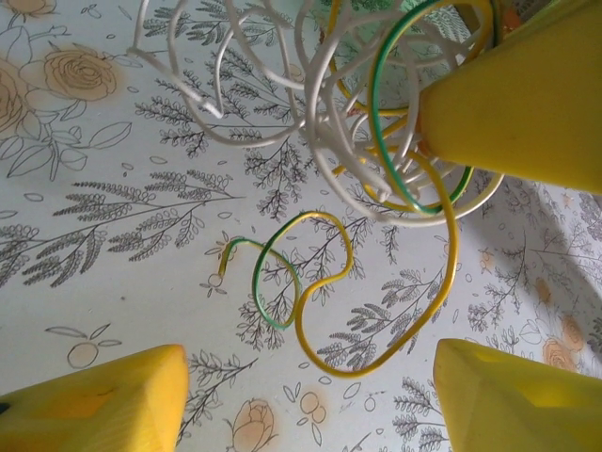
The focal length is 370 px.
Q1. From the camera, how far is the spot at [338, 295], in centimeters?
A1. I'd estimate 18.0 centimeters.

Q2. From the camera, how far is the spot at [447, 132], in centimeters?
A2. I'd estimate 7.6 centimeters.

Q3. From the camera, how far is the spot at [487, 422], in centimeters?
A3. I'd estimate 6.7 centimeters.

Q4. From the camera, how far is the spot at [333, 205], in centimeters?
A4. I'd estimate 20.1 centimeters.

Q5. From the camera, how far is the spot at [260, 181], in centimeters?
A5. I'd estimate 18.2 centimeters.

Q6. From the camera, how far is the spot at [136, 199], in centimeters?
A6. I'd estimate 14.7 centimeters.

